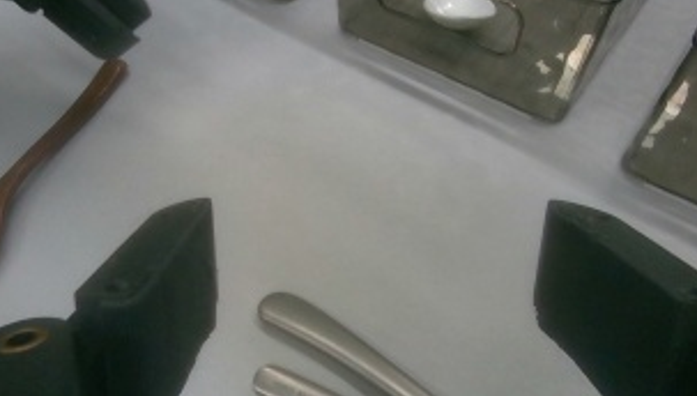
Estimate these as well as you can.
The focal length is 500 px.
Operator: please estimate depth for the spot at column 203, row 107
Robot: about 29.0 centimeters
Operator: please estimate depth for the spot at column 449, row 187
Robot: about 25.3 centimeters
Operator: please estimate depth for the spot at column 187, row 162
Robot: about 26.8 centimeters
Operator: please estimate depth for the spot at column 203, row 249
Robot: about 9.0 centimeters
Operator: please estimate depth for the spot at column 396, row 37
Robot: about 29.6 centimeters
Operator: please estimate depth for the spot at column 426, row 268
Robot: about 22.9 centimeters
